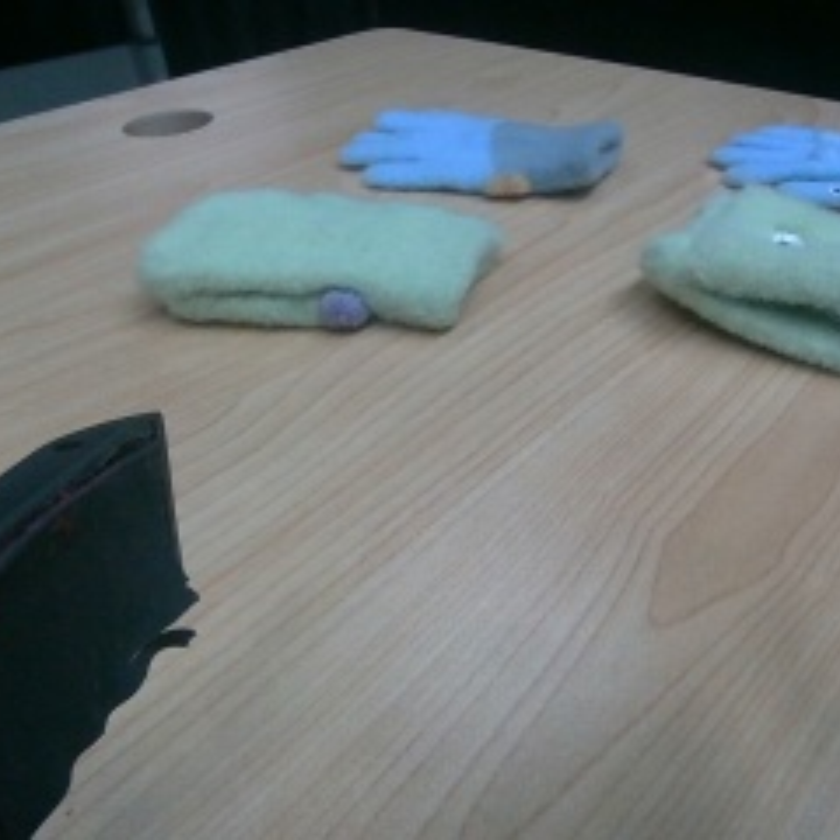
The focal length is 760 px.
**To crop away whatever lies beyond the green mitten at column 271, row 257, on the side opposite the glove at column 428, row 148, which edge of the image would you trim, left or right?**
left

**If the picture were rotated 90 degrees to the right, would the glove sit above or below the green mitten?**
below

